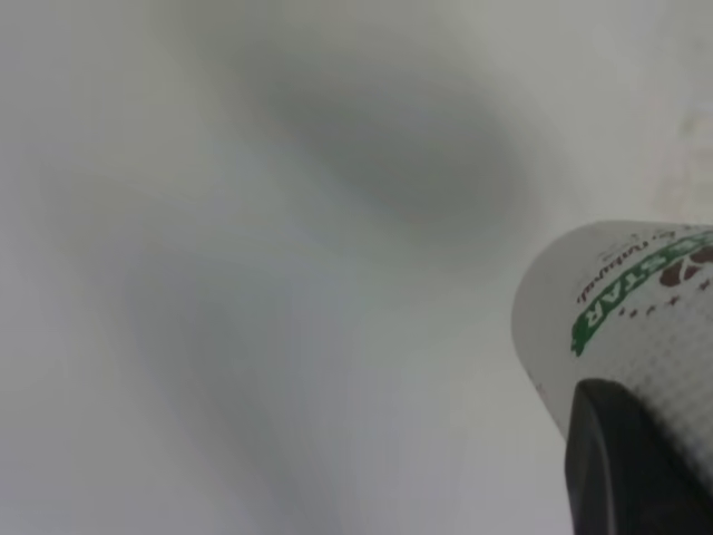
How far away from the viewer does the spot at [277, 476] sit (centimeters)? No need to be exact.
34 centimeters

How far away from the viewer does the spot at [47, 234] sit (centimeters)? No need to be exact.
31 centimeters

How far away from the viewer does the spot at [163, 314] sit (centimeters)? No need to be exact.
32 centimeters

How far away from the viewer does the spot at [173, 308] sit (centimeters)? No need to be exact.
32 centimeters

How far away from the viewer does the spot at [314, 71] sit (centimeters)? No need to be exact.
30 centimeters

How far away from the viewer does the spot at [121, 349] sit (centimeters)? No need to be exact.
32 centimeters

